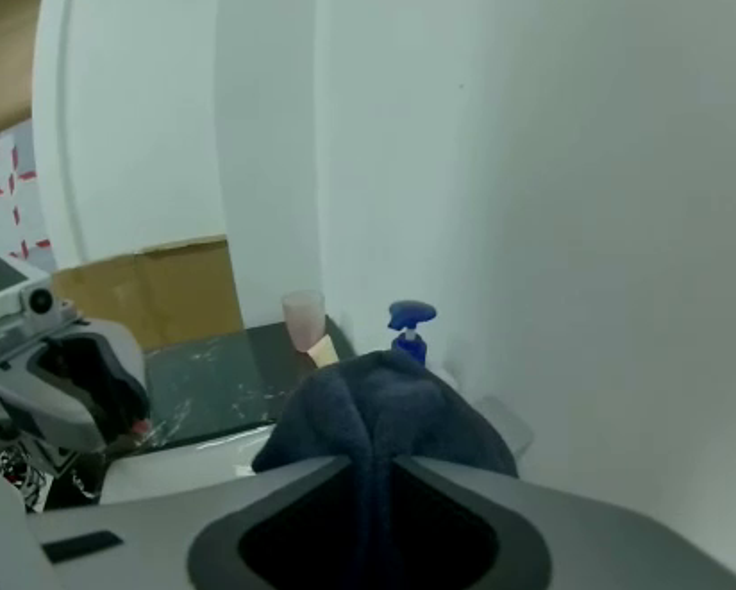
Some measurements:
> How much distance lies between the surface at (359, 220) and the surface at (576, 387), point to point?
About 35.0 cm apart.
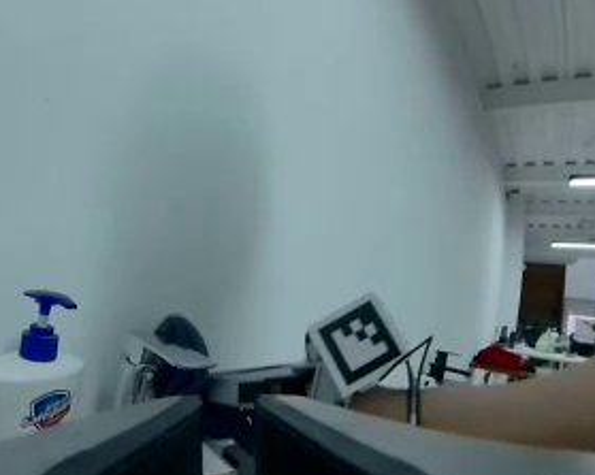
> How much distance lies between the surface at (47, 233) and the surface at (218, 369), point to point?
About 28.8 cm apart.
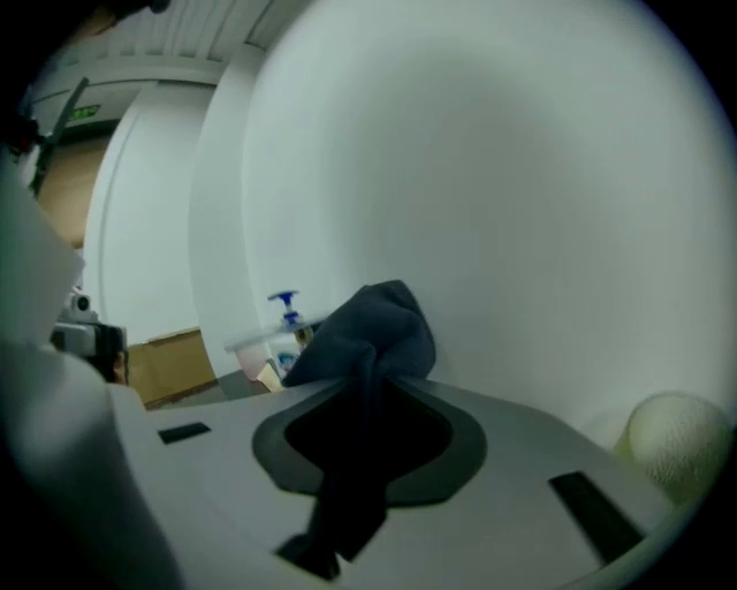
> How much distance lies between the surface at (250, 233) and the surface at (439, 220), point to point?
About 58.0 cm apart.
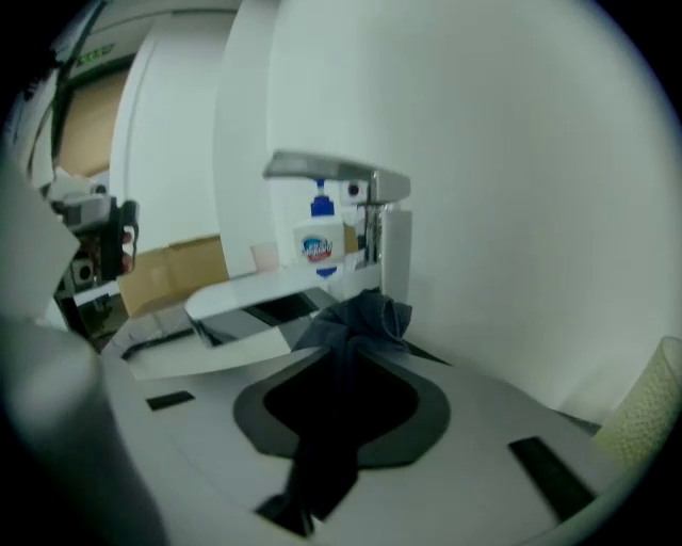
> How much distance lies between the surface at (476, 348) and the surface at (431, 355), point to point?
About 5.2 cm apart.
